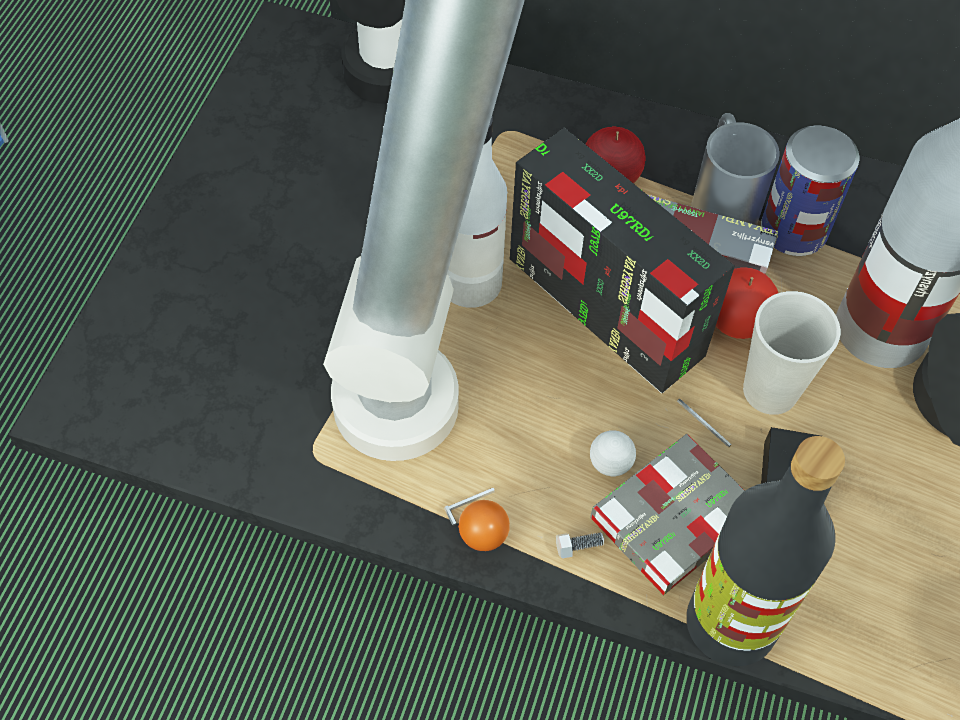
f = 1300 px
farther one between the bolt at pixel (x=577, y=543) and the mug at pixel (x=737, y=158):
the mug
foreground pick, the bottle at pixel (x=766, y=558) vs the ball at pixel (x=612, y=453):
the bottle
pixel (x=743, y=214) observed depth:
49 inches
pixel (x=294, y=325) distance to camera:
48 inches
